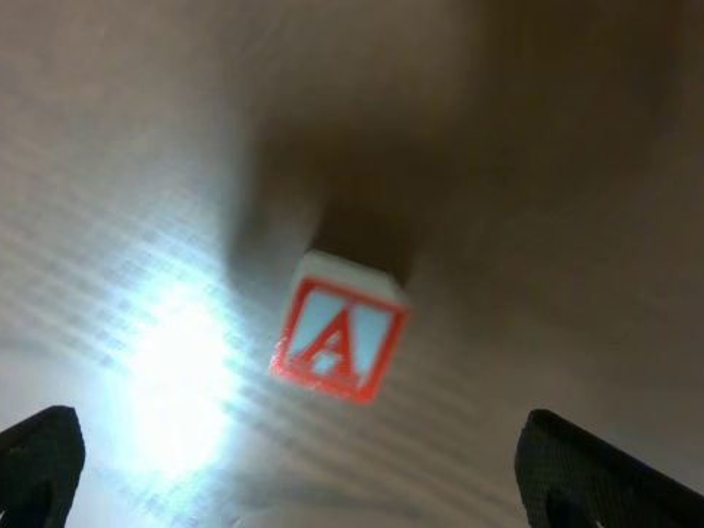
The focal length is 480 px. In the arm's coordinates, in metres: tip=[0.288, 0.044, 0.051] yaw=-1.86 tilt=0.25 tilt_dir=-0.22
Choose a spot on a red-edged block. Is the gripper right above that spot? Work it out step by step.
Red-edged block: pixel (342, 329)
Going straight down, the gripper lands at: (294, 366)
Offset right in the image ≈ 0.012 m
Offset up in the image ≈ 0.011 m
Image right, in the arm's axes = (cos(yaw), sin(yaw)) = (cos(-1.86), sin(-1.86)) = (-0.285, -0.958)
Image up, in the arm's axes = (-sin(yaw), cos(yaw)) = (0.958, -0.285)
Move = offset right * image right + offset up * image up = 0.012 * (-0.285, -0.958) + 0.011 * (0.958, -0.285) = (0.007, -0.015) m
Goal = tip + move = (0.288, 0.044) + (0.007, -0.015) = (0.295, 0.029) m
Distance to move = sqrt(0.007^2 + (-0.015)^2) = 0.017 m
Lined up (within 0.02 m)? 0.017 < 0.02, so yes
